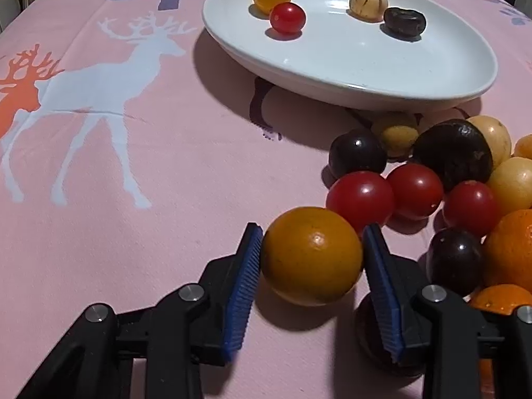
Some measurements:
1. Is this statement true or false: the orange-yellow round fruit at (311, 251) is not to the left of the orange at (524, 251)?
False
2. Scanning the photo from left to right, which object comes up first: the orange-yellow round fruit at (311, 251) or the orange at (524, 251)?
The orange-yellow round fruit
